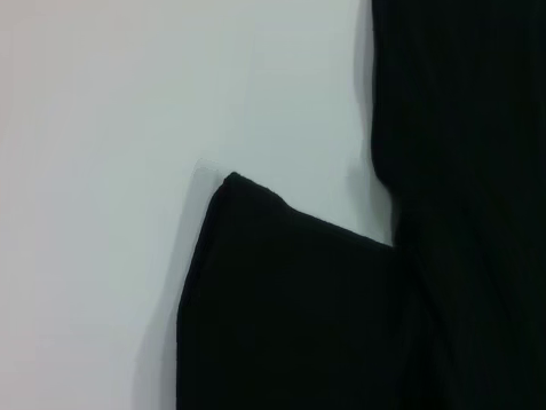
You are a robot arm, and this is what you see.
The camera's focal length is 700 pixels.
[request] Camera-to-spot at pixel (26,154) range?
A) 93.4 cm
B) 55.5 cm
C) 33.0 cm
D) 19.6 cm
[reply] D) 19.6 cm
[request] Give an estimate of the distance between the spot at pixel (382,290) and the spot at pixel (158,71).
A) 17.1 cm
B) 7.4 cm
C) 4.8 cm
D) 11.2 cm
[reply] D) 11.2 cm
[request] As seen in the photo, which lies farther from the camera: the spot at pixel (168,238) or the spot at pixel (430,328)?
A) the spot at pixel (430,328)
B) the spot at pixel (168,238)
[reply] A) the spot at pixel (430,328)
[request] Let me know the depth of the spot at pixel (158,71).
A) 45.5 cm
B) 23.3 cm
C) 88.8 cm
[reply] B) 23.3 cm
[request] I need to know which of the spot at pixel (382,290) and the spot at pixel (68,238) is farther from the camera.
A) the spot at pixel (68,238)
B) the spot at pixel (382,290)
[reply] B) the spot at pixel (382,290)
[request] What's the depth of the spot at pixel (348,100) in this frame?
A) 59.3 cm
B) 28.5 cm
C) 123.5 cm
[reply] B) 28.5 cm
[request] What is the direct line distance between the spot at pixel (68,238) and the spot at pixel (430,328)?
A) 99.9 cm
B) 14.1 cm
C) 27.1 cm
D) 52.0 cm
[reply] B) 14.1 cm
